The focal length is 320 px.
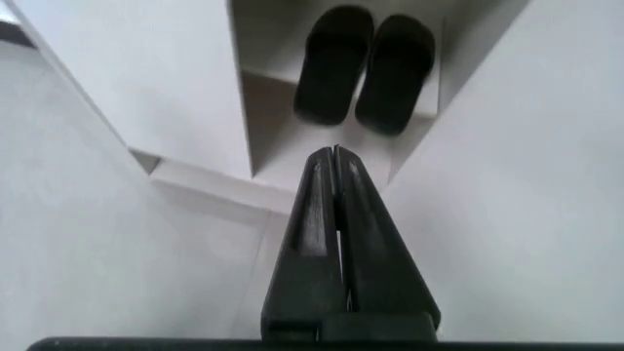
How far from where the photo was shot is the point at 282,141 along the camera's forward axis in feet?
2.01

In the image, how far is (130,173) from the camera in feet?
2.35

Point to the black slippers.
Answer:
[332, 67]

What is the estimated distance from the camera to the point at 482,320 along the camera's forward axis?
0.58m

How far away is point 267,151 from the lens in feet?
1.98

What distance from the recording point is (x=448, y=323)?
2.004 ft
